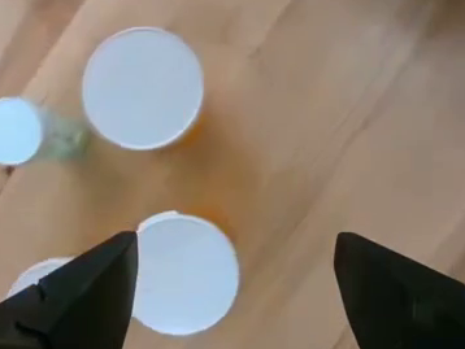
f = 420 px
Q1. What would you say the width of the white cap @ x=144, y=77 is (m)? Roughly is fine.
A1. Just about 0.04 meters.

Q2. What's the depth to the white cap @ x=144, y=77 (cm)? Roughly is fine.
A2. The white cap @ x=144, y=77 sits about 15 centimeters away.

